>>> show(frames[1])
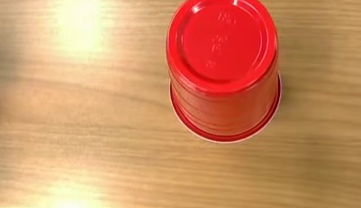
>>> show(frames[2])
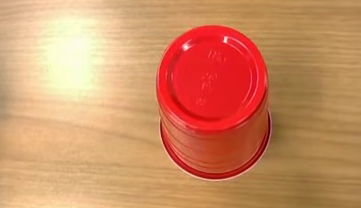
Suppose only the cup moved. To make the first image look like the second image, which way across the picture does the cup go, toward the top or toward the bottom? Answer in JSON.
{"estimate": "toward the bottom"}
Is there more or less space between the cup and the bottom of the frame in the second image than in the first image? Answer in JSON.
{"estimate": "less"}
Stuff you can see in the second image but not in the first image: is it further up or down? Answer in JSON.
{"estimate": "up"}
